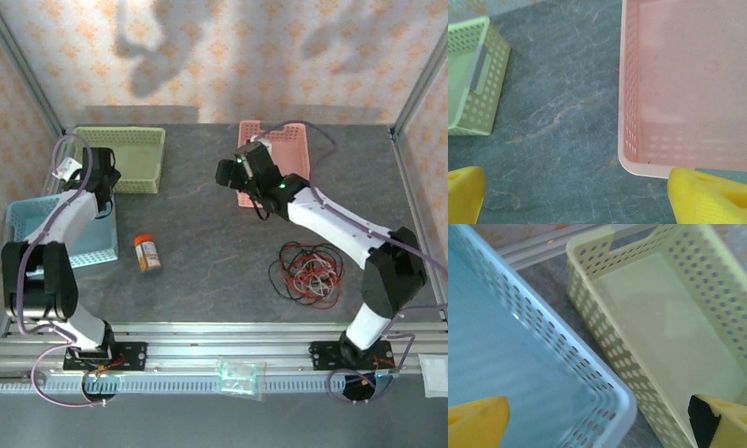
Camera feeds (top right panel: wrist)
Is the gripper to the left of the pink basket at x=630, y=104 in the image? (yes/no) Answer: yes
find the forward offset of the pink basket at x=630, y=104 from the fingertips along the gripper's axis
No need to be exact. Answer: 16 centimetres
